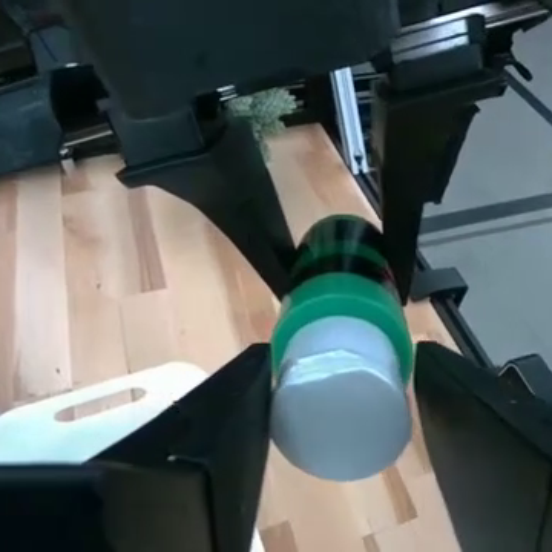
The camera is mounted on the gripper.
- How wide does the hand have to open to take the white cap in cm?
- The white cap is approximately 2.5 cm in width.
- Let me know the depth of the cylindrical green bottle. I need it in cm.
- The z-distance from the camera to the cylindrical green bottle is 10.1 cm.
